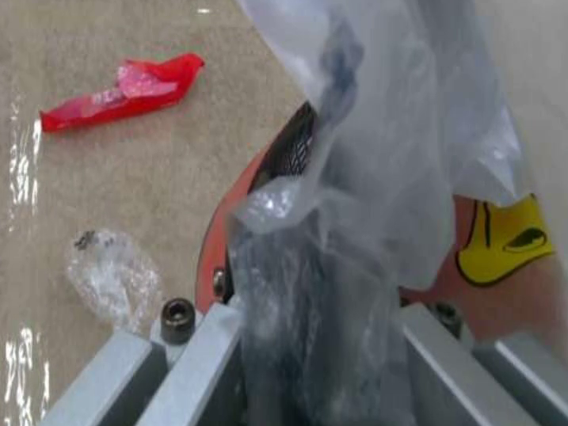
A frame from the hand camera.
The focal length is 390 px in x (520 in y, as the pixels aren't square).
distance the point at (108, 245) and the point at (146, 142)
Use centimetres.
Around 15.7 cm.
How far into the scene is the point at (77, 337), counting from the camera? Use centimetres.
It's roughly 42.9 cm from the lens.
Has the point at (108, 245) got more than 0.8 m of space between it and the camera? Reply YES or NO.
NO
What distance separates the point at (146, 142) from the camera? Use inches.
Around 21.4 in.
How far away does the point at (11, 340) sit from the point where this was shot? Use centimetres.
I'd estimate 40.5 cm.
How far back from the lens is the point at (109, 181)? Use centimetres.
It's roughly 50.5 cm from the lens.
